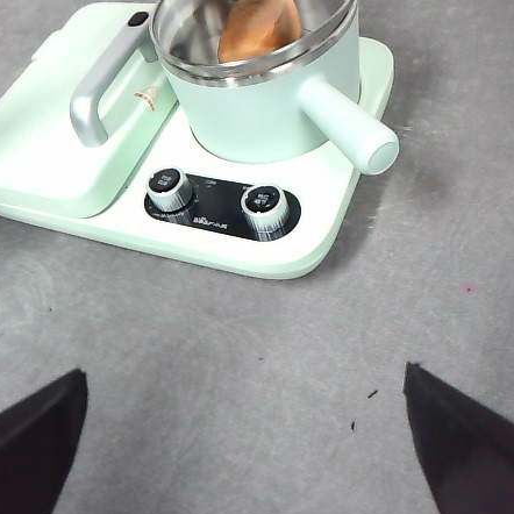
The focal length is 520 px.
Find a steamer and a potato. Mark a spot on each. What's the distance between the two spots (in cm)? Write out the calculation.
Steamer: pixel (265, 92), depth ≈ 36.5 cm
Potato: pixel (259, 22), depth ≈ 38.6 cm
Gap in the image plane ≈ 5.8 cm
Depth gap = 38.6 - 36.5 = 2.1 cm
Straight-line distance = √(gap in the image plane² + depth gap²) = √(5.8² + 2.1²) = 6.2 cm
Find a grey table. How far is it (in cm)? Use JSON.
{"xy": [213, 365], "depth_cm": 40.0}
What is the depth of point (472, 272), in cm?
39.5
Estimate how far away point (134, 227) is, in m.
0.422
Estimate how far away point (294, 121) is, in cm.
38.9
